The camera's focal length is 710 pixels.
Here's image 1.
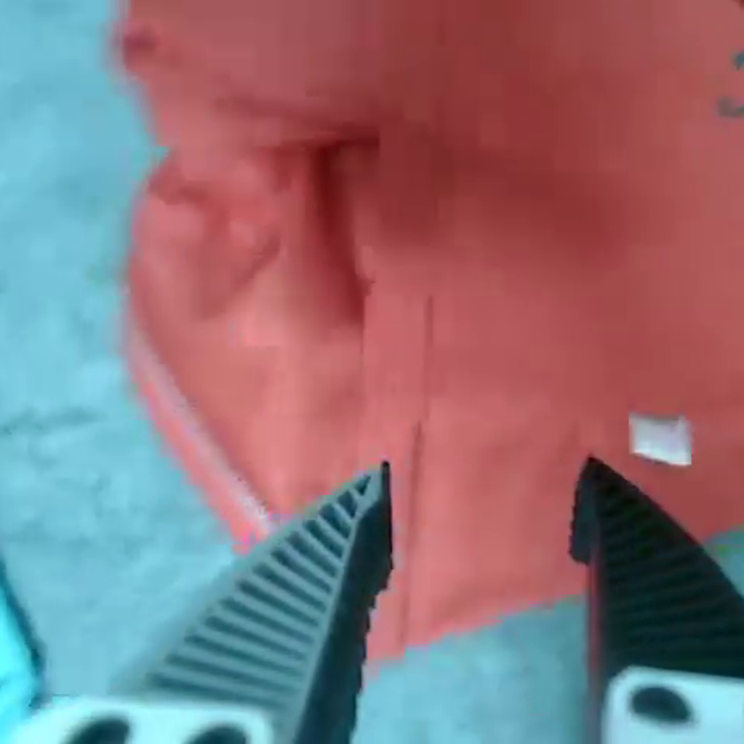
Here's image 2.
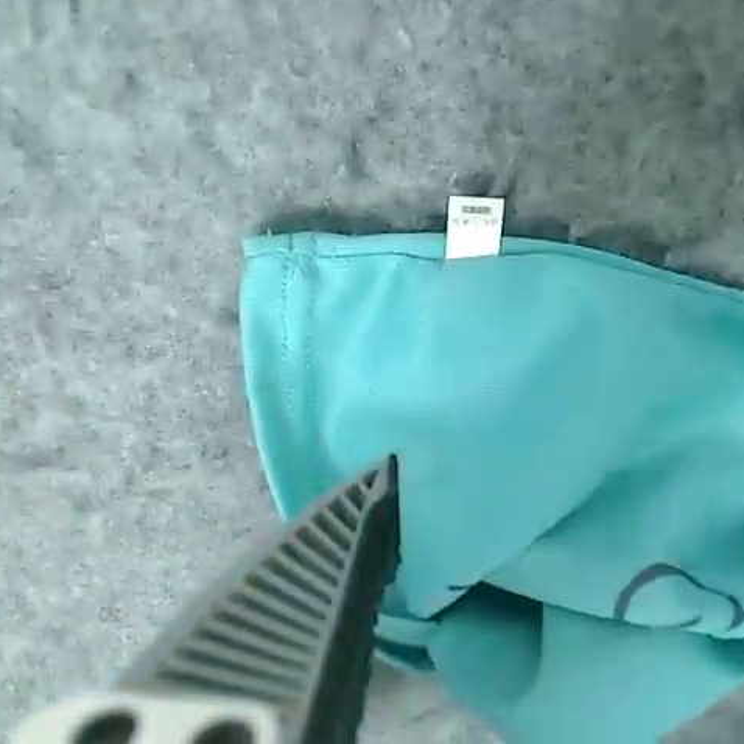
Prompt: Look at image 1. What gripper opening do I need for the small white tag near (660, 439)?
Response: ~17 mm.

